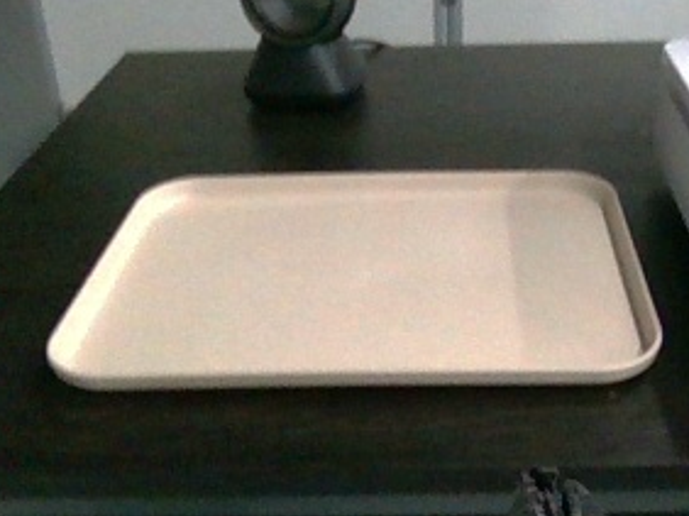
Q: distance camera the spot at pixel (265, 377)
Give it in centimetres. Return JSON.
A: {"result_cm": 46.6}
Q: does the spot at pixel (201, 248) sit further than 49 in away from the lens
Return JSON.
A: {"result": false}
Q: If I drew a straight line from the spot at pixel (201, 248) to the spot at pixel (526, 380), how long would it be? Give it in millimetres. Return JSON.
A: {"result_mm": 235}
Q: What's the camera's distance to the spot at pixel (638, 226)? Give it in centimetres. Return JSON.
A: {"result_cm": 58.0}
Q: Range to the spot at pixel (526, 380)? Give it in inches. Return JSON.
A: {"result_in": 17.6}
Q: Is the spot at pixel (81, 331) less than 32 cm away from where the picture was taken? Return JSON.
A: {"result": false}
